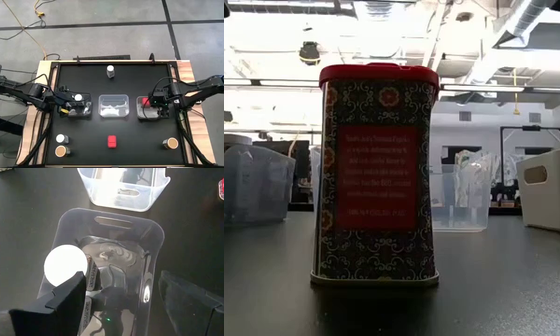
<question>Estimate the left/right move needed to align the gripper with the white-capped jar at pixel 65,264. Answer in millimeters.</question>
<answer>left 55 mm</answer>
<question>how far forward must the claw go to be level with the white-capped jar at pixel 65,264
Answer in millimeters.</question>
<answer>50 mm</answer>
